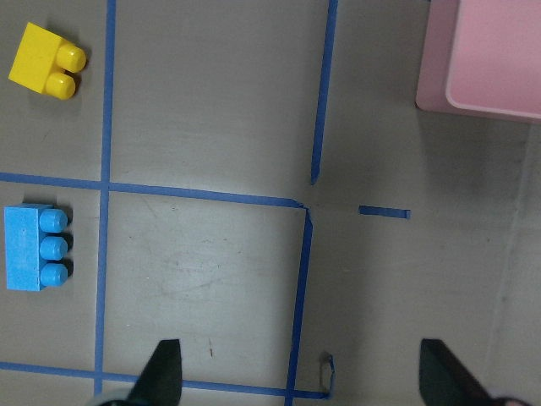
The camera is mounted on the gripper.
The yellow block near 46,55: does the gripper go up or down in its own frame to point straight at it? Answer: up
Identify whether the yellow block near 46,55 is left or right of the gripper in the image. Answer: left
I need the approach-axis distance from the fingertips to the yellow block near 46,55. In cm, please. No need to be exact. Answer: about 27 cm
